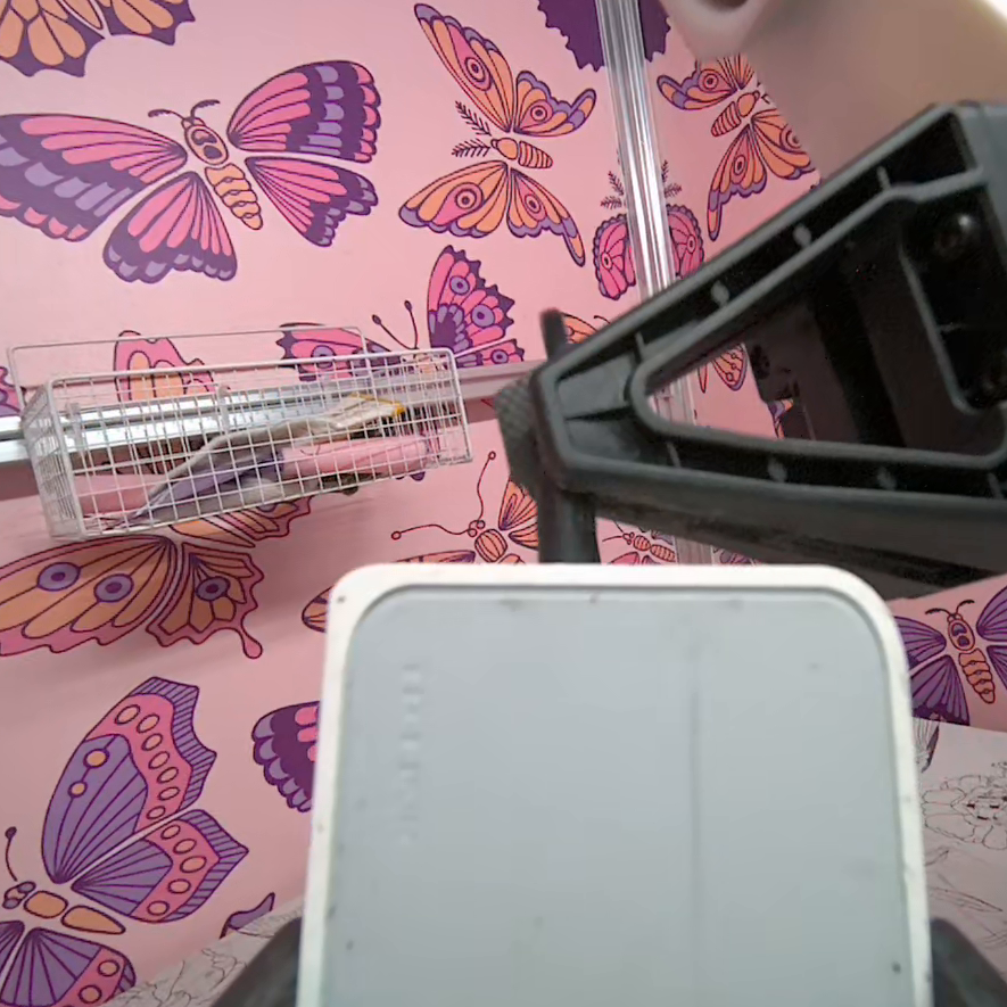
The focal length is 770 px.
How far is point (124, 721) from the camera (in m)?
0.596
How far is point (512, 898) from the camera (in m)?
0.086
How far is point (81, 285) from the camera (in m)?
0.596
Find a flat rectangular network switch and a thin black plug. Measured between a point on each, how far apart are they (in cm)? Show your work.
Flat rectangular network switch: pixel (617, 806), depth ≈ 8.9 cm
Thin black plug: pixel (574, 526), depth ≈ 10.4 cm
Difference in the image plane ≈ 3.1 cm
Depth difference = 10.4 - 8.9 = 1.5 cm
Straight-line distance = sqrt(difference in the image plane^2 + depth difference^2) = sqrt(3.1^2 + 1.5^2) = 3.4 cm
